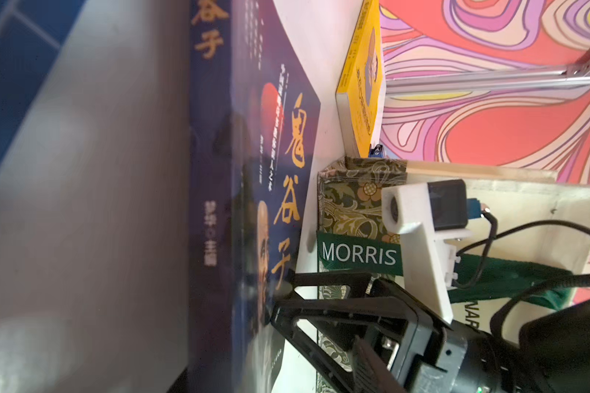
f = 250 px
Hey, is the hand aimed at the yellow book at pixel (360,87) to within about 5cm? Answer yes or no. no
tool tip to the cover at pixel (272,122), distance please I estimate 10.7cm.
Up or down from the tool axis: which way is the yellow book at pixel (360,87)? You'd move up.
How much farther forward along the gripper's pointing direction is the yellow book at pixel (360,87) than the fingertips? Something like 30.7cm.
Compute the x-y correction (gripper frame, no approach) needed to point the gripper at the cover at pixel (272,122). It's 0.7cm left and 7.0cm up in the gripper's frame.
